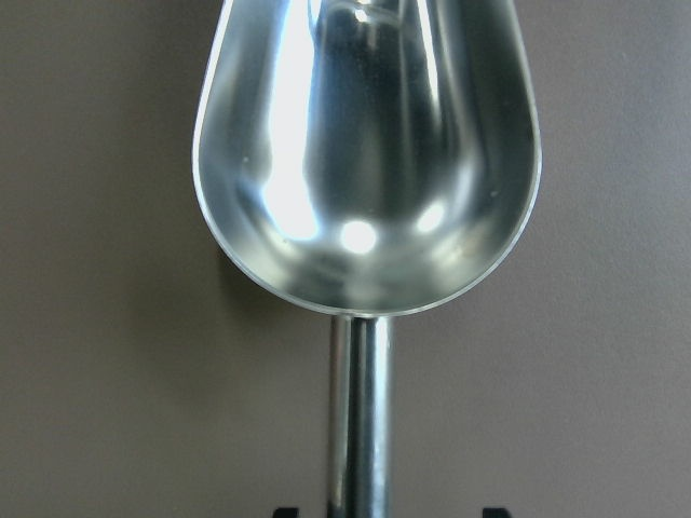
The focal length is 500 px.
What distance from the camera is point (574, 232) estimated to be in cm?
18.1

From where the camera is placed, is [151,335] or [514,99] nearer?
[514,99]

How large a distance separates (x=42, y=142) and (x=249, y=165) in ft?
0.28

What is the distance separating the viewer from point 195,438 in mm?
185

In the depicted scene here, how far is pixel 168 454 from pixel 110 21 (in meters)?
0.16

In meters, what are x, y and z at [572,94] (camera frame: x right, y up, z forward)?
(0.081, 0.058, 0.178)

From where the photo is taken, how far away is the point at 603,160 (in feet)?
0.59

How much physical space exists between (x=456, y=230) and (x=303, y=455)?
102 mm

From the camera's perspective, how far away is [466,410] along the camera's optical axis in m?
0.18

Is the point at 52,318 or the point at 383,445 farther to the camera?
the point at 52,318

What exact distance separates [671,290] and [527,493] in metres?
0.09

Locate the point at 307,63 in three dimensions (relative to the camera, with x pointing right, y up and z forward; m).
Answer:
(-0.012, 0.060, 0.155)

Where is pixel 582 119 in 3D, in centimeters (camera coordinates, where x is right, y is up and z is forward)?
(8.4, 4.9, 17.8)

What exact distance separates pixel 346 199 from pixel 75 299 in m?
0.11

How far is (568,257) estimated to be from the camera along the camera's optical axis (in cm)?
18.1

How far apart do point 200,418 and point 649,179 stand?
0.18 m

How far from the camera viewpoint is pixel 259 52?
153 mm

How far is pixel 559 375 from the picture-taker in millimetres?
184

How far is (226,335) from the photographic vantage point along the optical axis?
183mm

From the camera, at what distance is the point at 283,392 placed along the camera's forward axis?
18.4 cm

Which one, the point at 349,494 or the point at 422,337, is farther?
the point at 422,337
